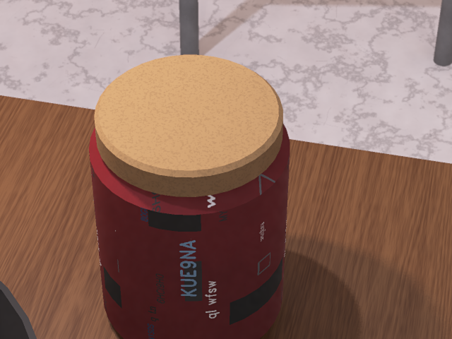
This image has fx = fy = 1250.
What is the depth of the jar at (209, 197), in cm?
54.8
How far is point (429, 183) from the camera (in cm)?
68.2
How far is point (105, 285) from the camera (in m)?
0.586
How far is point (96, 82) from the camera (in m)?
1.836
